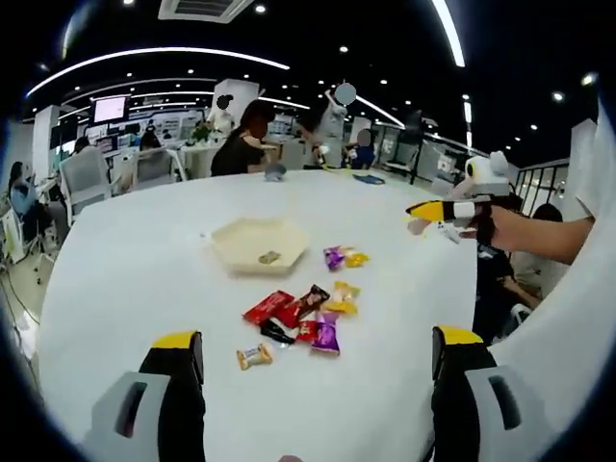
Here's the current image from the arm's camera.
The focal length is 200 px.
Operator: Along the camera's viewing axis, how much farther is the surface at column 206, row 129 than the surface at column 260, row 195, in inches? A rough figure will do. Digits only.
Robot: 67
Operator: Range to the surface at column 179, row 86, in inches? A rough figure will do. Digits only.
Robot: 145
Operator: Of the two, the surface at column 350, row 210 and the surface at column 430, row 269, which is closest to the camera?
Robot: surface at column 430, row 269
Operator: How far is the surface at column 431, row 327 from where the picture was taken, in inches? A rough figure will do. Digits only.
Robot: 12
